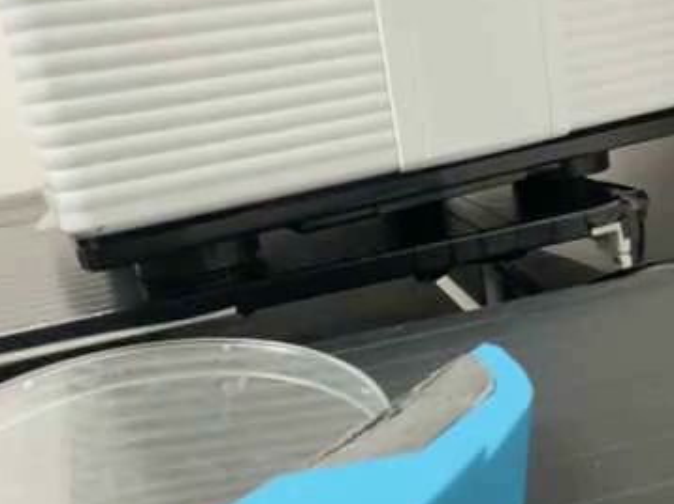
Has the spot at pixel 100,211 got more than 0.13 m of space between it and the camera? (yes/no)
yes

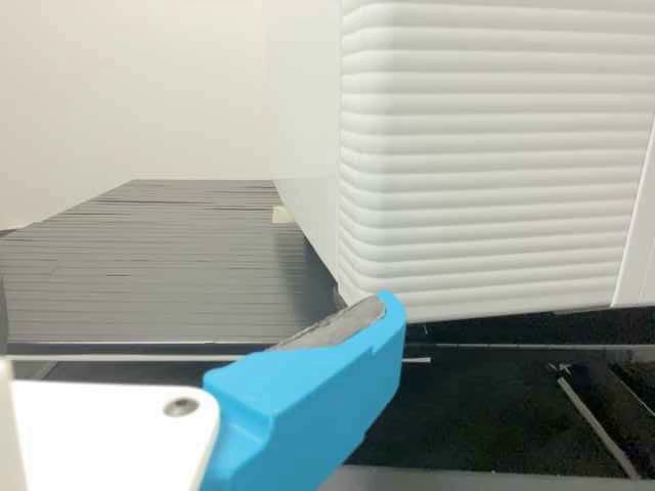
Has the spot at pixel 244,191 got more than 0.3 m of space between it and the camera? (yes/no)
yes

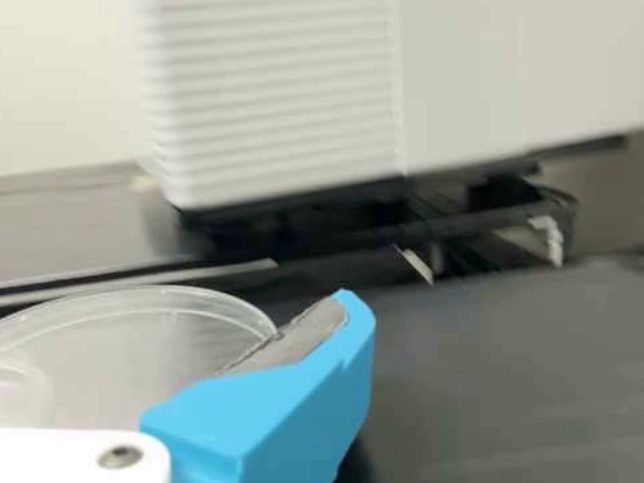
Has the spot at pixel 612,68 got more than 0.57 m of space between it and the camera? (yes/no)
no

